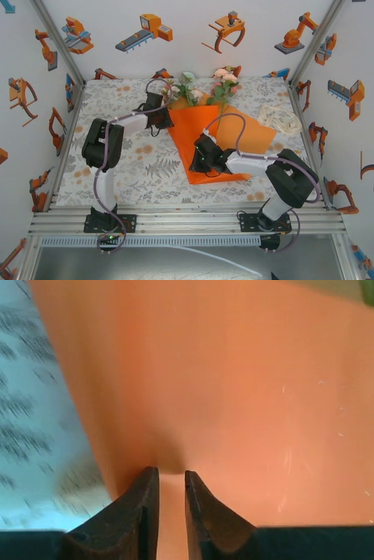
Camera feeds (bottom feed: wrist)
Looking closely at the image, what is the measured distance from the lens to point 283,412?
184 millimetres

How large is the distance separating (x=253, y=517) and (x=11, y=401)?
0.471ft

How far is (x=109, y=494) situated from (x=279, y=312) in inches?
4.62

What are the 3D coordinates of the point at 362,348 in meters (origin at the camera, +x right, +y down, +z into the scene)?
(0.100, -0.041, 0.198)

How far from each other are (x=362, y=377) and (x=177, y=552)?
148 millimetres

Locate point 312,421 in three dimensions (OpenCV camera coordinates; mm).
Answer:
(72, 1, 198)

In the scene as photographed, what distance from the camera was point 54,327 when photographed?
0.393ft

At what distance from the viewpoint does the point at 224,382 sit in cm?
16.1

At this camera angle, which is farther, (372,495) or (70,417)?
(372,495)

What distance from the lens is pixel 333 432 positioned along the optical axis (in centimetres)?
20.9

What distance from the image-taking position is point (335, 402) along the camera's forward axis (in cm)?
20.2

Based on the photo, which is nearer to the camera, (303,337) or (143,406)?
(143,406)

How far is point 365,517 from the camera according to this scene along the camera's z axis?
23.6cm

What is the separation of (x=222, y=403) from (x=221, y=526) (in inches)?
3.48

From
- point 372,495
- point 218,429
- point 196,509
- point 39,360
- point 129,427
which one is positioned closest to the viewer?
point 196,509

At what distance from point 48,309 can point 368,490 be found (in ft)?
0.75

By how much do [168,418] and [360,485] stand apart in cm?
15.5

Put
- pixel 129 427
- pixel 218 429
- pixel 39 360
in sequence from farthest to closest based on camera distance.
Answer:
pixel 218 429 > pixel 129 427 > pixel 39 360

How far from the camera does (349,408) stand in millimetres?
208

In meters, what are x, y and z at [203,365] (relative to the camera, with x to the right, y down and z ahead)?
(0.007, -0.025, 0.154)

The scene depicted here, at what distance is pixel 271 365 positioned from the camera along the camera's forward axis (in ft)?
0.56

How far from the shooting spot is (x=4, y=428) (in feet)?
0.39

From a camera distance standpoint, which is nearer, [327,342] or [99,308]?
[99,308]
